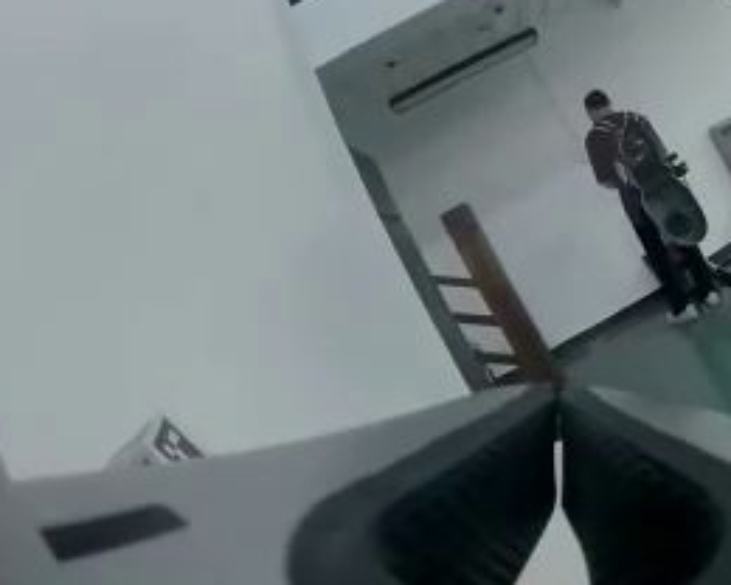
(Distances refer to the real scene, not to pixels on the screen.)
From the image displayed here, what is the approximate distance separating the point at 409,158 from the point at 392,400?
3.109 meters

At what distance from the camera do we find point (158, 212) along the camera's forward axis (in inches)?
32.36

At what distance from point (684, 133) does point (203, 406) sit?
3667 mm

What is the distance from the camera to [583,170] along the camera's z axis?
300.1 centimetres

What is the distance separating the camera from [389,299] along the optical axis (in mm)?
677

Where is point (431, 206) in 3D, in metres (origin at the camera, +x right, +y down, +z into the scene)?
(0.522, -0.699, 3.507)

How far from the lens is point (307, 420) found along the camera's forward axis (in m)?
0.748

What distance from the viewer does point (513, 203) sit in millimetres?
3255

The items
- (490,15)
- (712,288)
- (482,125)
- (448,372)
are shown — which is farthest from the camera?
(482,125)

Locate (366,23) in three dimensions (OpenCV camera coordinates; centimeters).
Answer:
(-9.5, -152.5, 224.1)

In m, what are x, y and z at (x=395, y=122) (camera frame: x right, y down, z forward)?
(0.188, -1.427, 3.511)

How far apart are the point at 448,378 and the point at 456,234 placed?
157.6 centimetres

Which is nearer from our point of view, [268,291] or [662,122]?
[268,291]

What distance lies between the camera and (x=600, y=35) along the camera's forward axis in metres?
2.749

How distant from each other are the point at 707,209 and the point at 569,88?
1611mm

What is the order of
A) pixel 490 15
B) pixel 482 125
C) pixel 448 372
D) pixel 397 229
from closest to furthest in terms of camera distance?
pixel 448 372 → pixel 397 229 → pixel 490 15 → pixel 482 125

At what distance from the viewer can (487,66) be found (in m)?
2.815

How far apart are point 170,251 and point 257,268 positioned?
0.631ft

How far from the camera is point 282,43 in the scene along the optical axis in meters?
0.704

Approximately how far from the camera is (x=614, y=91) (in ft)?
9.163

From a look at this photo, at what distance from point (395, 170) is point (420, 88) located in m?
0.807

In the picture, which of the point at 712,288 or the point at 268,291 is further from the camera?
the point at 712,288

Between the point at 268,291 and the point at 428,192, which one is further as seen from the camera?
the point at 428,192
